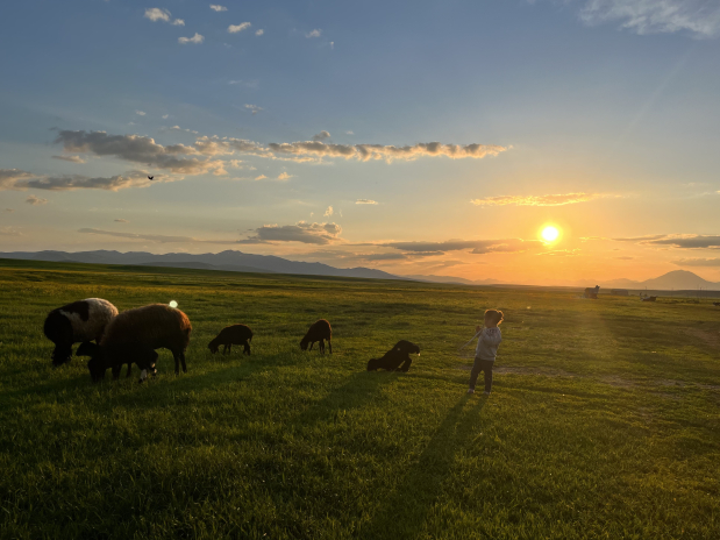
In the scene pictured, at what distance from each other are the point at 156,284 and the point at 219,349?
59433 millimetres

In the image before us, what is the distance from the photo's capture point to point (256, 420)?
26.3 ft

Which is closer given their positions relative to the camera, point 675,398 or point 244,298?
point 675,398

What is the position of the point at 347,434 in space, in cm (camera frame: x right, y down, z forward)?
(-25, 323, 753)

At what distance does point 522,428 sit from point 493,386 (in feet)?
13.9

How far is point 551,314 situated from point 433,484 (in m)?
39.4

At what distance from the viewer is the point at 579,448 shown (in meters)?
7.60

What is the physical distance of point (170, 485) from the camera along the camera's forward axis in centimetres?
553

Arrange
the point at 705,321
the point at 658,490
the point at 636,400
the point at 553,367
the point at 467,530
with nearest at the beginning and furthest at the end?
the point at 467,530 < the point at 658,490 < the point at 636,400 < the point at 553,367 < the point at 705,321

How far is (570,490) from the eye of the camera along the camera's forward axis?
5.99 meters

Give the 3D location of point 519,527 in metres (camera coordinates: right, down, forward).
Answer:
(2.06, 3.34, 4.96)

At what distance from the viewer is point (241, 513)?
4987mm

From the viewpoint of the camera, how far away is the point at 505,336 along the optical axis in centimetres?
2498

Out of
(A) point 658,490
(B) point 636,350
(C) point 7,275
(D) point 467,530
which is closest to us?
(D) point 467,530

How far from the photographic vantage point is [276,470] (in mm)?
6121

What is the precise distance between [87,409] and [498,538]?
8262 mm

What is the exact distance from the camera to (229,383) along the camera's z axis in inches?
430

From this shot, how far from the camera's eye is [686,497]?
5.88m

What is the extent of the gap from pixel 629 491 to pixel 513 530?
2540mm

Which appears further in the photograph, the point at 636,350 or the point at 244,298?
the point at 244,298

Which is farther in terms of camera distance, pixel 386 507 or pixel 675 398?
pixel 675 398

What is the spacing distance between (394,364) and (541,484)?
8054 mm

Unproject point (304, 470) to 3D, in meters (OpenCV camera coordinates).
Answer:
(-0.87, 3.15, 6.04)
